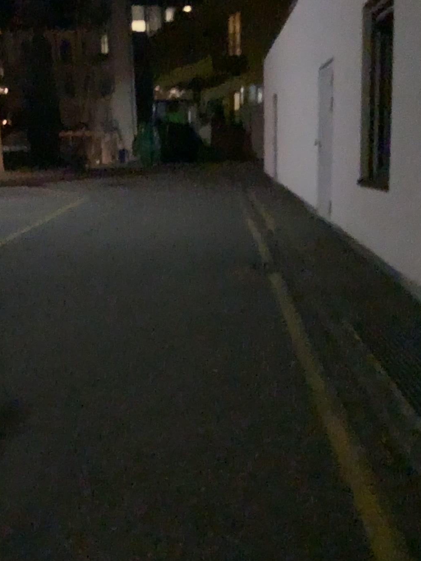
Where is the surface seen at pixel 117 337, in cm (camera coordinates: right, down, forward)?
(-62, 38, 427)

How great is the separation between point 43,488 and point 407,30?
3976 millimetres

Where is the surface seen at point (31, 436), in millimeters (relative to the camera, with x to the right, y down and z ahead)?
(-821, 716, 2936)

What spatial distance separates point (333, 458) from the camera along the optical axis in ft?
9.01

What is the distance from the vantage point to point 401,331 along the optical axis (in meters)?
4.20

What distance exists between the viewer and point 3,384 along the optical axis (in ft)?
11.6

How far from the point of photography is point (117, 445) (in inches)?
113

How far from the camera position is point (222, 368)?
3.75 meters

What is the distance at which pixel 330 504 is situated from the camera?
2439mm

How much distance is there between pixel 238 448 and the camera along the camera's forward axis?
286 centimetres

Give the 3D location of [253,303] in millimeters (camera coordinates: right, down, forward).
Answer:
(323, 179, 4917)

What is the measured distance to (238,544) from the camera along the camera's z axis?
2202 millimetres

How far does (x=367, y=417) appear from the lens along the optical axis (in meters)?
3.16

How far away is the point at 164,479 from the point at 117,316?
7.33 ft
